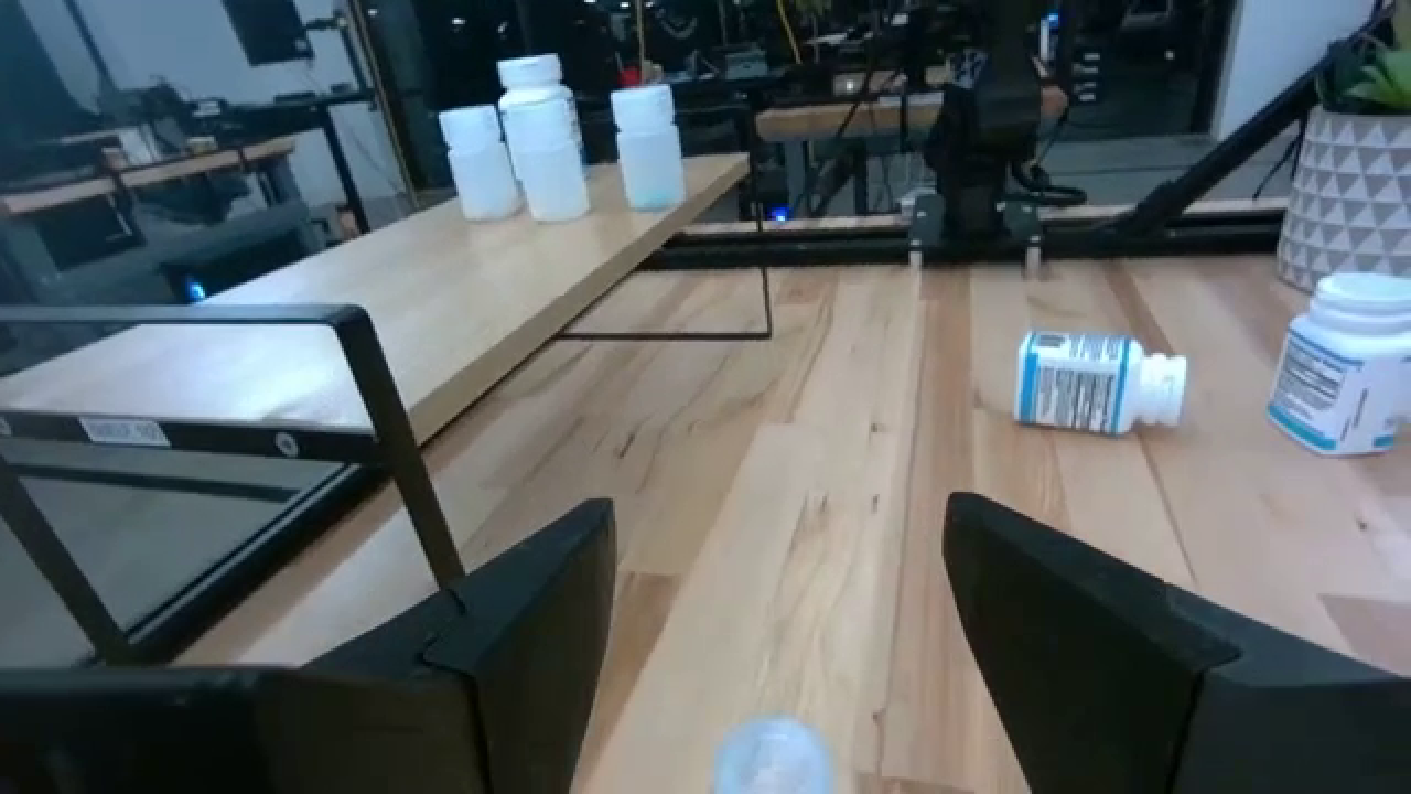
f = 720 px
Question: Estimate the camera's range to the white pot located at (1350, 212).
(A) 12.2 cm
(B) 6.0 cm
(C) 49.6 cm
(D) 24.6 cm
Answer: (C) 49.6 cm

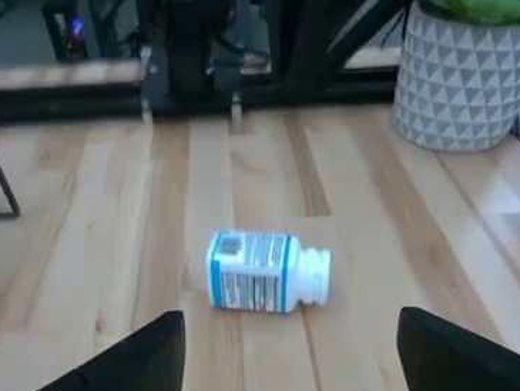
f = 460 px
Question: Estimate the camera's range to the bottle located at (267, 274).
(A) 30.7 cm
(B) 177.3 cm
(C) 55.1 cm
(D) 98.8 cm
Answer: (A) 30.7 cm

